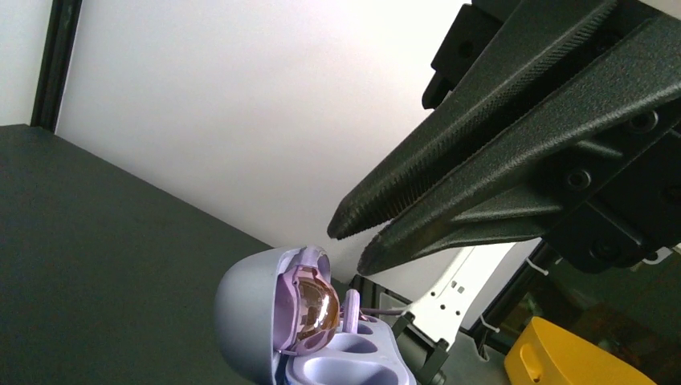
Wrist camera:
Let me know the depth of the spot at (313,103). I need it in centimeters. 63
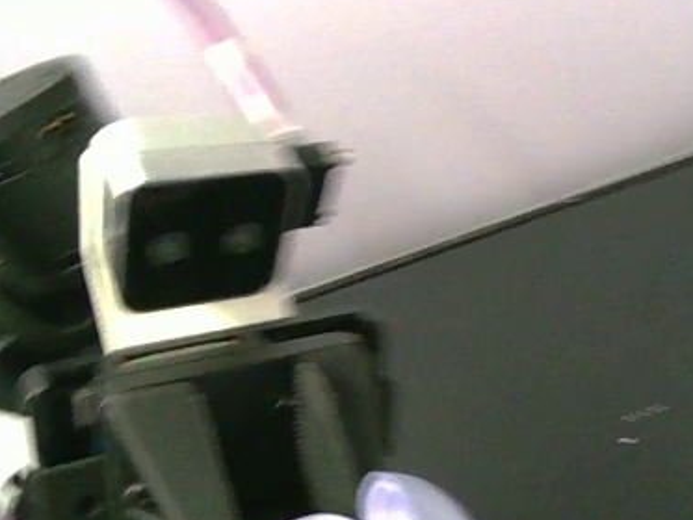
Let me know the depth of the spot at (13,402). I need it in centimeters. 32
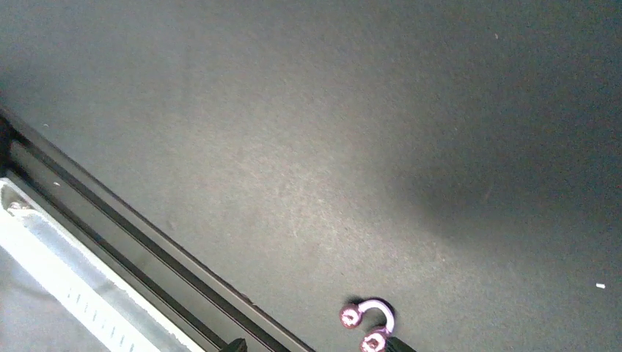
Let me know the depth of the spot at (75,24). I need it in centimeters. 22
